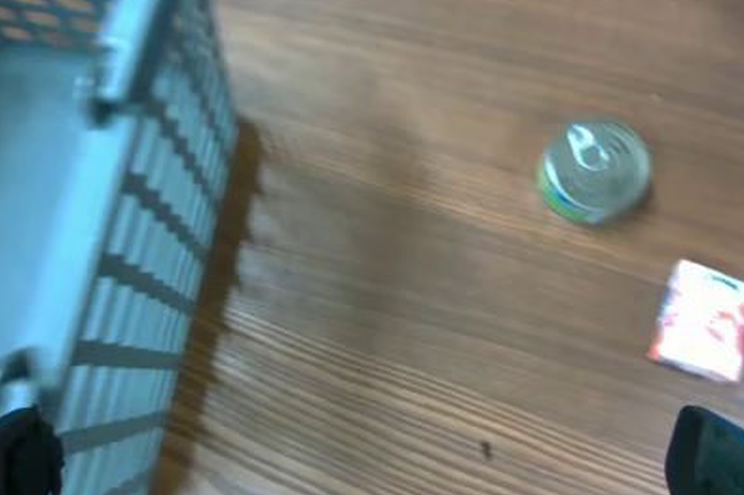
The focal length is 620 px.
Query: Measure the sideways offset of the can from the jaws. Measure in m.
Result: Looks like 0.172 meters right.
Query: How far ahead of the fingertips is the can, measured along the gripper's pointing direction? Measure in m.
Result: 0.353 meters along the approach axis.
